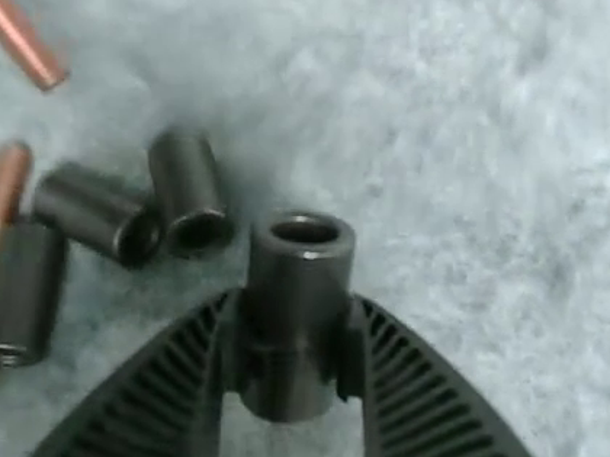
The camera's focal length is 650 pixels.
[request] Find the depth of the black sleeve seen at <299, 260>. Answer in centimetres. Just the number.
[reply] 11.3
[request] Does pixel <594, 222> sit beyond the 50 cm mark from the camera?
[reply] no
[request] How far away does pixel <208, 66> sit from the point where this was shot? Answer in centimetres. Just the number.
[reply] 21.7
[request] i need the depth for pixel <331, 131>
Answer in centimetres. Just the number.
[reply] 20.5
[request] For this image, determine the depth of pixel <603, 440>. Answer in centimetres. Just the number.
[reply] 16.6
